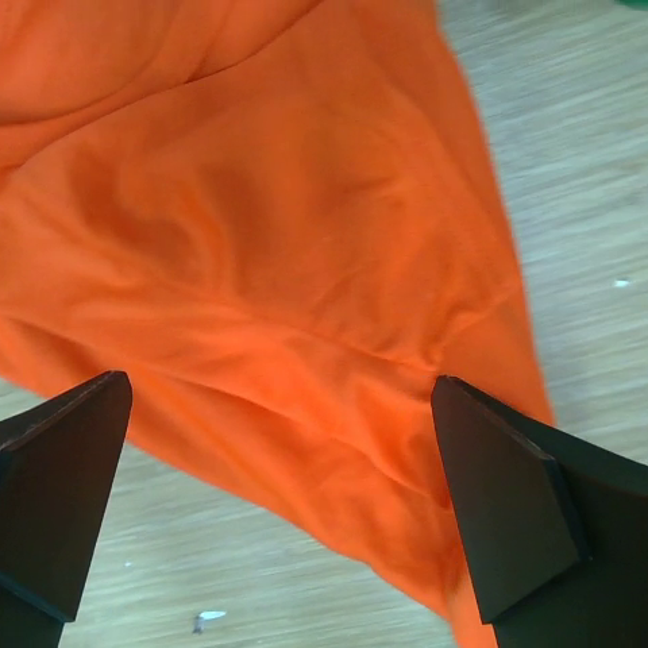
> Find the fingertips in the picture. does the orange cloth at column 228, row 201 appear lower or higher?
higher
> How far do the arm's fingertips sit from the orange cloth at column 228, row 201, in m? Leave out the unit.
0.085
